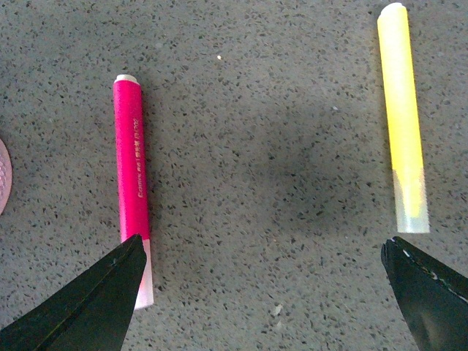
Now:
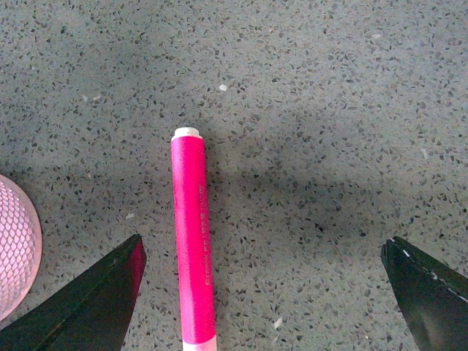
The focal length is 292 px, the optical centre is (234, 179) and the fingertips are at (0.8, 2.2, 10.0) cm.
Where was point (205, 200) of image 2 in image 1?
[140, 132]
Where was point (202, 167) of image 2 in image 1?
[137, 105]
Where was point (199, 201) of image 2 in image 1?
[134, 132]
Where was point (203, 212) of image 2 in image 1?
[138, 140]
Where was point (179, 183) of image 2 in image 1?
[117, 117]
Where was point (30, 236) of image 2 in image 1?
[1, 167]
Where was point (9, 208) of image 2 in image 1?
out of view
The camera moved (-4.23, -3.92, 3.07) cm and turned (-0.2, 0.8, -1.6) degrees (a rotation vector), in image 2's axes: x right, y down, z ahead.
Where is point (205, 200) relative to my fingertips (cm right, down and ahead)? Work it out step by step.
Match in image 1: (140, 132)
Lens distortion: small
Corrected for the turn = (140, 132) rotated by (0.2, -0.8, 1.6) degrees = (137, 128)
Parallax in y = 128 - 200 = -72 px
Pixels from centre = 128 - 179 = -51 px
Depth = (focal length * move down - pixels from centre * move ahead) / parallax = (292 * (-3.92) - (-51) * 3.07) / (-72) = (-1144.64 - (-156.57)) / (-72) = -988.07 / (-72) = 13.7 cm
Right of the camera = (x - centre x) * depth / focal length = (205 - 234) * 13.7 / 292 = -1.4 cm
Down from the camera = (y - centre y) * depth / focal length = (200 - 179) * 13.7 / 292 = 1.0 cm
Offset = (right, down, depth) - fingertips = (-1.4, 1.0, 13.7) - (0.8, 2.2, 10.0) = (-2.2, -1.2, 3.7) cm
Between the fingers? no
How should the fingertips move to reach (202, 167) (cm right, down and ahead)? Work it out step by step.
Match in image 1: (137, 105)
Lens distortion: small
Corrected for the turn = (137, 105) rotated by (0.2, -0.8, 1.6) degrees = (134, 101)
Parallax in x = 134 - 202 = -68 px
Pixels from centre = 134 - 234 = -100 px
Depth = (focal length * move right - pixels from centre * move ahead) / parallax = (292 * (-4.23) - (-100) * 3.07) / (-68) = (-1235.16 - (-307)) / (-68) = -928.16 / (-68) = 13.6 cm
Right of the camera = (x - centre x) * depth / focal length = (202 - 234) * 13.6 / 292 = -1.5 cm
Down from the camera = (y - centre y) * depth / focal length = (167 - 179) * 13.6 / 292 = -0.6 cm
Offset = (right, down, depth) - fingertips = (-1.5, -0.6, 13.6) - (0.8, 2.2, 10.0) = (-2.3, -2.8, 3.6) cm
Between the fingers? no
